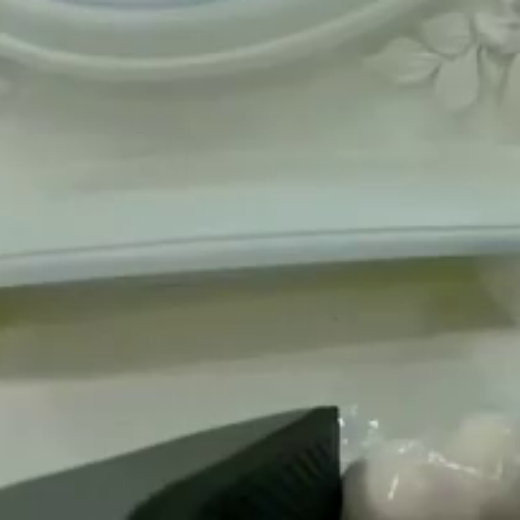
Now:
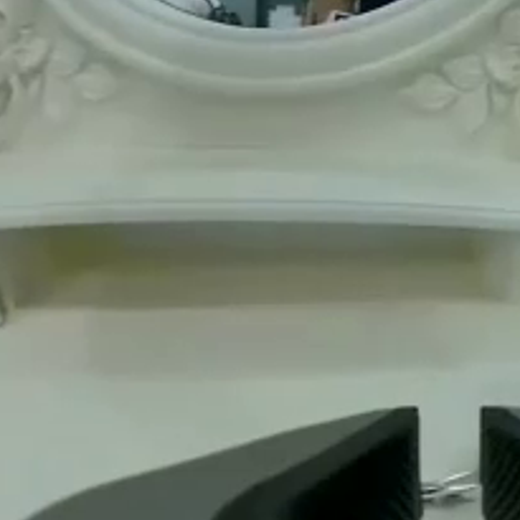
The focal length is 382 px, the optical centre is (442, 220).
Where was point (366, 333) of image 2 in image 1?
[341, 392]
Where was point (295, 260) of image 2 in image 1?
[246, 288]
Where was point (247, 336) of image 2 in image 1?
[186, 407]
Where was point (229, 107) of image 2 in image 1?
[142, 100]
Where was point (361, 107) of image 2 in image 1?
[315, 86]
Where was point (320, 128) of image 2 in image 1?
[263, 117]
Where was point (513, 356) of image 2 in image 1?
out of view
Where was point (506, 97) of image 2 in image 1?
[500, 64]
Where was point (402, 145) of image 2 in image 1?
[371, 133]
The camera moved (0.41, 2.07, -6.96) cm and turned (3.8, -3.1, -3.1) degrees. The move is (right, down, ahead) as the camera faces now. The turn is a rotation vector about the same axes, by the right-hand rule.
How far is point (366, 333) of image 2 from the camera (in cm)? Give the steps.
Same point in image 1: (341, 392)
Lens distortion: too large to triangulate
Depth ~ 24.7 cm
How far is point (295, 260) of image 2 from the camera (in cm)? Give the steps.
Same point in image 1: (246, 288)
Lens distortion: too large to triangulate
Depth ~ 30.9 cm
